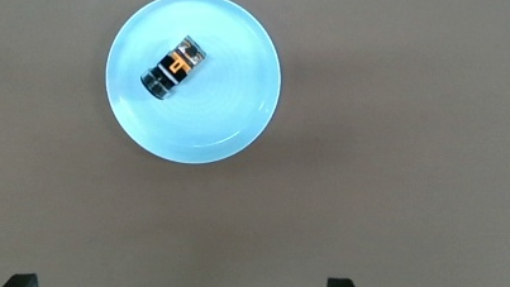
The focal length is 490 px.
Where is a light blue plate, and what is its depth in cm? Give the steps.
Pixel: (220, 109)
Endpoints: (106, 77), (280, 77)
Span in pixels = 280 - 106 = 174 px
True span ≈ 18.4 cm
Depth = focal length · true span / span in pixels = 490 · 18.4 / 174 = 51.8 cm
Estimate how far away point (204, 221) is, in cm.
58.0
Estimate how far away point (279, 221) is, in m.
0.580
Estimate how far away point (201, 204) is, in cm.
57.3
